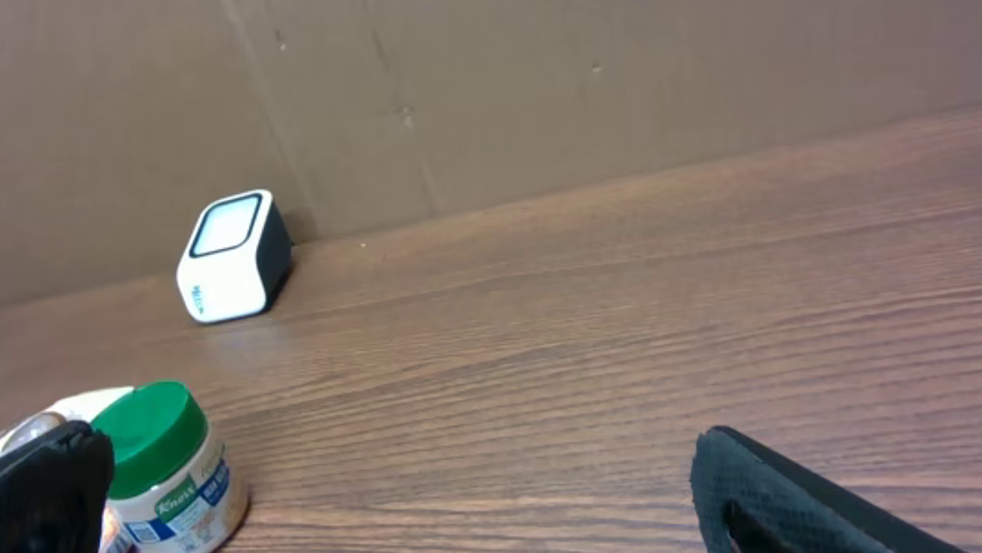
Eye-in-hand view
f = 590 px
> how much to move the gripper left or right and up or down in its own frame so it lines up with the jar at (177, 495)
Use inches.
Move 4.9 in left and 7.0 in down.
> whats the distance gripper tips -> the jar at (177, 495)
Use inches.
My estimate: 10.4 in.
